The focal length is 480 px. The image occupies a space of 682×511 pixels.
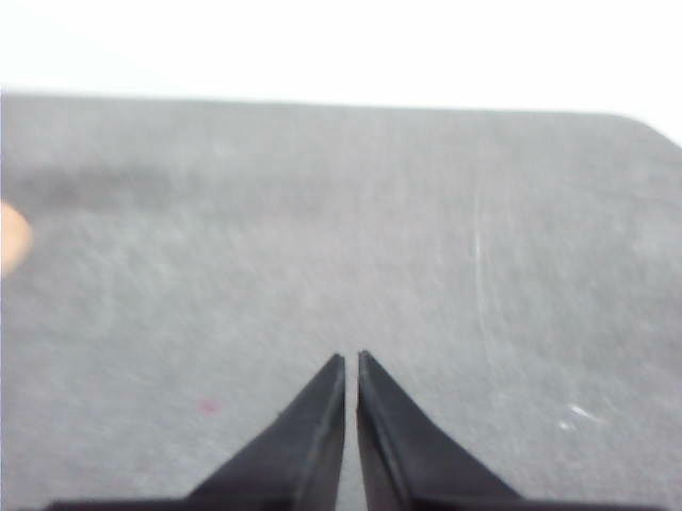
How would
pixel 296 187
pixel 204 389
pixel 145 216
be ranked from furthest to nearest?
pixel 296 187 > pixel 145 216 > pixel 204 389

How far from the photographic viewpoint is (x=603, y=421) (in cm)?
24.7

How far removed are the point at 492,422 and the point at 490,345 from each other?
0.183 feet

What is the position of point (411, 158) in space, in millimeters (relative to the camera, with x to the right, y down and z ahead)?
(68, -106, 529)

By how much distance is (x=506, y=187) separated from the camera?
474mm

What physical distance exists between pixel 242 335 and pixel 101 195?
9.33 inches

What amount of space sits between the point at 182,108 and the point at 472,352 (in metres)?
0.53

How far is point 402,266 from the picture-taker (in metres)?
0.36

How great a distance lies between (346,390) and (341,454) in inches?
6.02

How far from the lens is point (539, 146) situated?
568 mm

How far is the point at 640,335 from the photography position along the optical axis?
301 millimetres

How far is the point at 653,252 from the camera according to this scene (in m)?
0.38

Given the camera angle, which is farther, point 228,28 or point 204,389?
point 228,28

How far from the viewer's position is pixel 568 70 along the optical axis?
2.159ft

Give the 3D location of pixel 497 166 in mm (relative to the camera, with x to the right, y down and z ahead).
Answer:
(157, -94, 516)

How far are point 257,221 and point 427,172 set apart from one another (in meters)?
0.19

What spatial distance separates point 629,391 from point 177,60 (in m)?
0.65

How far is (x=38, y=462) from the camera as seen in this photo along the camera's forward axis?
22.0cm

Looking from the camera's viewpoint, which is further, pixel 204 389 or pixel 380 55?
pixel 380 55

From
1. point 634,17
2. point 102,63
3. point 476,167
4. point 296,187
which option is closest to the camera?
point 296,187

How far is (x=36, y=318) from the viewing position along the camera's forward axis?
299 mm

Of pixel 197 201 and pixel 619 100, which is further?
pixel 619 100

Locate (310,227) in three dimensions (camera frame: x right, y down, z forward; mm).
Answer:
(-33, -22, 399)
